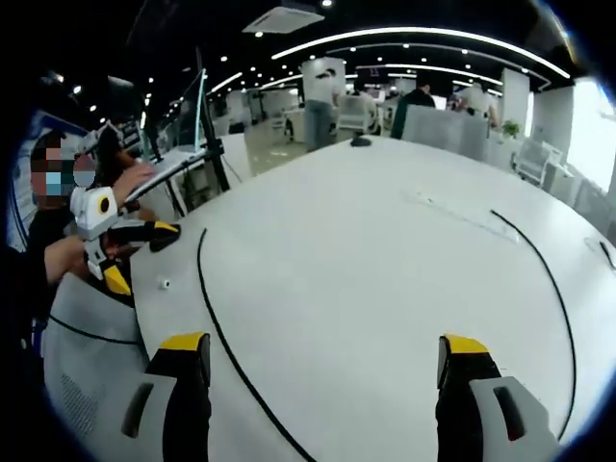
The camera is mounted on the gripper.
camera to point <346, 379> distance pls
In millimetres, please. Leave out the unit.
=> 175
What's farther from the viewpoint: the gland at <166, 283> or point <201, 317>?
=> gland at <166, 283>
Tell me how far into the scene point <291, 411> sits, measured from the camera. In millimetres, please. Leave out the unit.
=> 151
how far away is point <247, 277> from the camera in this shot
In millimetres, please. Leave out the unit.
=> 302
